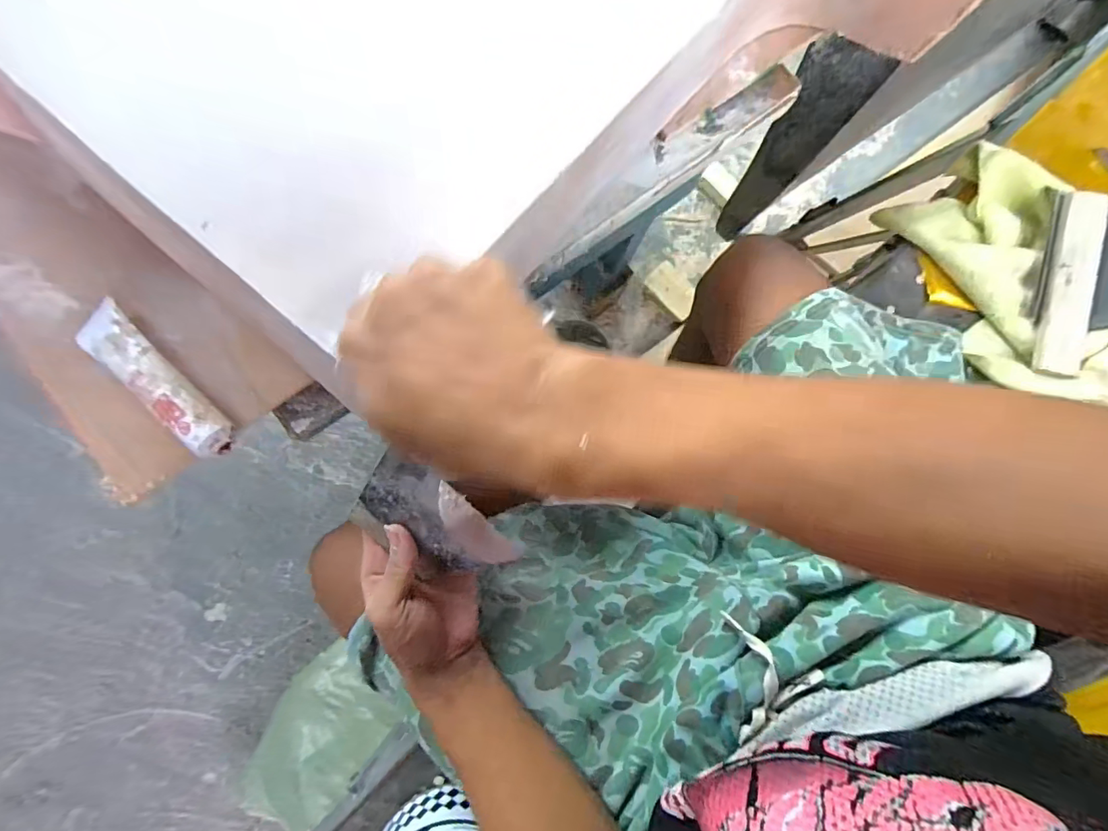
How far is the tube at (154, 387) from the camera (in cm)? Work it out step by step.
Edge pixels: (90, 316), (221, 453)
Actual size ~ 15.7 cm
Size in pixels = sqrt((221 - 90)**2 + (453 - 316)**2) = 190 px
Focal length ~ 490 px
Distance from the camera = focal length * actual size / size in pixels = 490 * 15.7 / 190 = 40.5 cm
